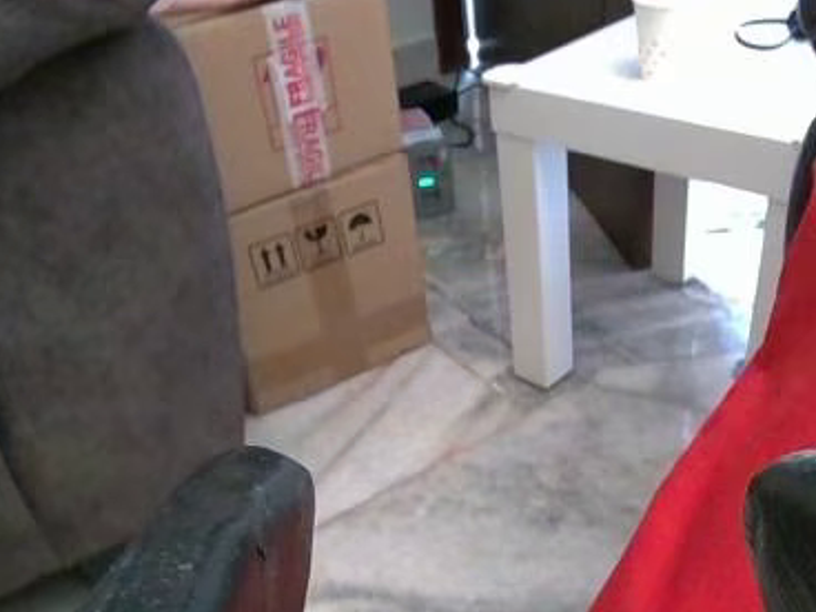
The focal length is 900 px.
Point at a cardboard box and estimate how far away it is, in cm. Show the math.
Pixel: (331, 282)
Endpoints: (312, 187), (342, 377)
Apparent size = √((342 - 312)² + (377 - 187)²) = 192 px
Physical size ≈ 21.6 cm
Distance = focal length × physical size / apparent size = 900 × 21.6 / 192 = 101.2 cm
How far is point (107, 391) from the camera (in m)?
0.669
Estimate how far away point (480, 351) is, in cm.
104.3
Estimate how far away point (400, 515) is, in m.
0.857
